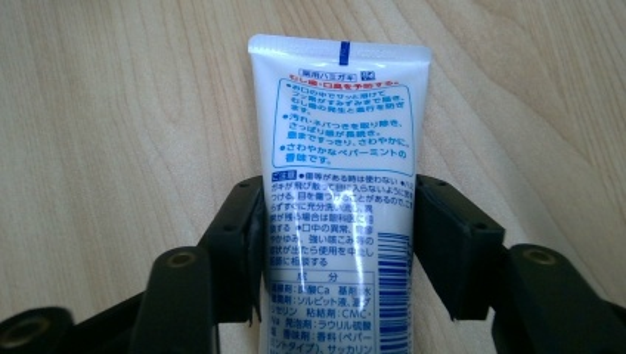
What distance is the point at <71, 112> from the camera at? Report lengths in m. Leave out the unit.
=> 0.116
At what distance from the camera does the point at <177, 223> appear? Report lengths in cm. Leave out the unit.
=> 11.0
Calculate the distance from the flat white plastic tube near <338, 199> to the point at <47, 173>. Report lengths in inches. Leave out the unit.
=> 4.2
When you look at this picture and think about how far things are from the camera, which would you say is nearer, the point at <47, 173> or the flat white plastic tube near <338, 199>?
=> flat white plastic tube near <338, 199>
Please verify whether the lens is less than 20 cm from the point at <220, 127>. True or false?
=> true
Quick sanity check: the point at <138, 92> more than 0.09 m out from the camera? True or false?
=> true
